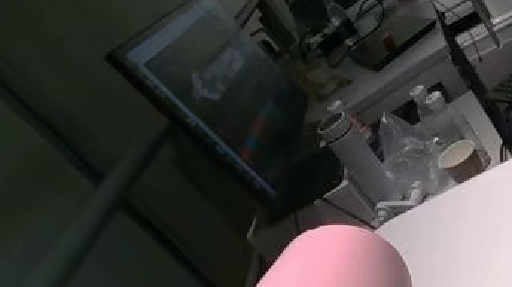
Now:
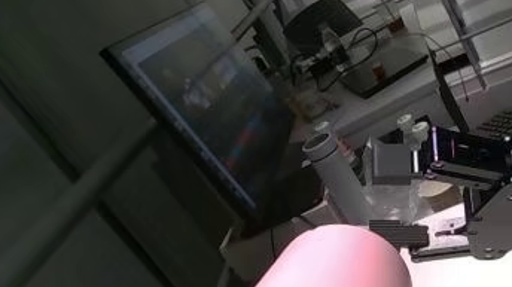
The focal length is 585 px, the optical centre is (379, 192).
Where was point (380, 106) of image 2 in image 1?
[392, 78]
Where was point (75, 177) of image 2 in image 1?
[97, 182]
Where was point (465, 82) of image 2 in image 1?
[477, 42]
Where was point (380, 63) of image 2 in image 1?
[388, 32]
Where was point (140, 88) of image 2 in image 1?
[148, 89]
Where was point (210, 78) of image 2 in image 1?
[218, 68]
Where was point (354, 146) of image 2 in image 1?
[370, 122]
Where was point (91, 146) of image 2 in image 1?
[111, 148]
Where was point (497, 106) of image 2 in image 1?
out of view
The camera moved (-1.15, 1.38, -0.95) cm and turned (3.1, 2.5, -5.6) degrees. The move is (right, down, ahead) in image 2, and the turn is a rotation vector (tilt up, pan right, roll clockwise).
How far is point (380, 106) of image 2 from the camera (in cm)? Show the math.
Match in image 1: (392, 78)
Lens distortion: small
Without the rotation = (392, 78) rotated by (-3.1, -2.5, 5.6) degrees = (376, 111)
Shift in y = 111 - 106 = 5 px, too small to triangulate
Depth by eye ≈ 153.0 cm
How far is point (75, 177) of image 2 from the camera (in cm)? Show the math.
Match in image 1: (97, 182)
Lens distortion: small
Without the rotation = (97, 182) rotated by (-3.1, -2.5, 5.6) degrees = (66, 184)
Shift in x = 66 - 75 = -9 px, too small to triangulate
Depth by eye ≈ 128.5 cm
